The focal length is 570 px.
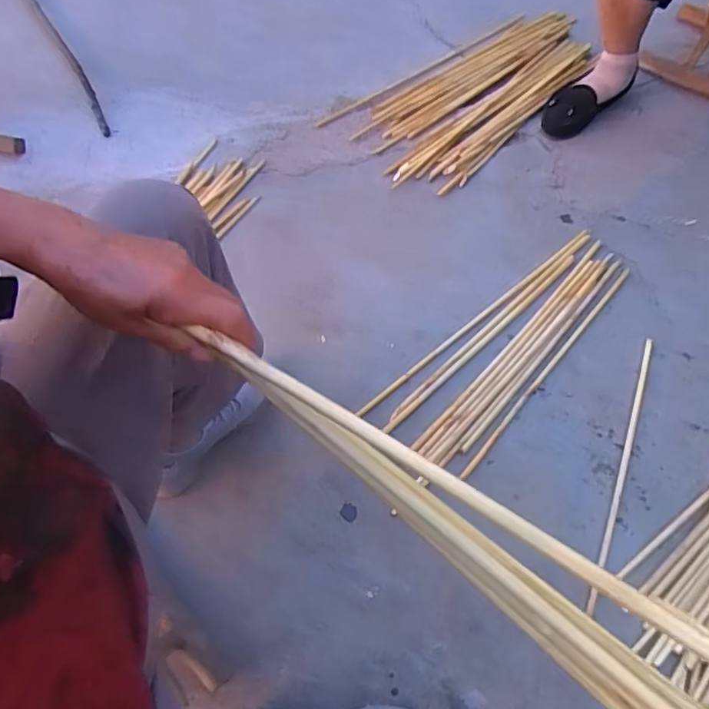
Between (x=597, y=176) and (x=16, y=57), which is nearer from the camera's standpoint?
(x=597, y=176)

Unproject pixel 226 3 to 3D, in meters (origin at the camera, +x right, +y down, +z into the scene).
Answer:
(-0.288, -0.792, 1.298)

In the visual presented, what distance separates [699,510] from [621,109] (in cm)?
76.5

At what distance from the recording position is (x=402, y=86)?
1.123 metres

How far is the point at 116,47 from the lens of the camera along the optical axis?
1196mm

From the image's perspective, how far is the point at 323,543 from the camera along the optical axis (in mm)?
735

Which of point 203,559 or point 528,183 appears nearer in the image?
point 203,559

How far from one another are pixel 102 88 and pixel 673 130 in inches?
43.21

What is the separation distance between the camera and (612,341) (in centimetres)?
86.7

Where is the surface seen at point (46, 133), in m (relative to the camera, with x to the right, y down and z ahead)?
(-0.567, -0.407, 1.059)

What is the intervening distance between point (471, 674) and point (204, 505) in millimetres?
390

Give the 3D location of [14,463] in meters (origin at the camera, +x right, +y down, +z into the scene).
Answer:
(-0.174, 0.056, 0.292)

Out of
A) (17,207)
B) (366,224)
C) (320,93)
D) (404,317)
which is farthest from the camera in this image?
(320,93)

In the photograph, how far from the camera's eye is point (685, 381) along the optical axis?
0.839 metres

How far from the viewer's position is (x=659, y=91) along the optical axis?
1.115 m

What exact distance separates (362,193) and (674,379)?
23.36 inches

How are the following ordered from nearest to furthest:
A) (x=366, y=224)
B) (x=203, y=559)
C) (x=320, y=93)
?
(x=203, y=559), (x=366, y=224), (x=320, y=93)

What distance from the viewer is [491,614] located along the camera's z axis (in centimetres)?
69.2

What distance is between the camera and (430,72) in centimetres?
114.2

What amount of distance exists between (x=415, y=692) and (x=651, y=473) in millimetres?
427

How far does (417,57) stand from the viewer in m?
1.183

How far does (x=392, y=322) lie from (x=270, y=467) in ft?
0.965
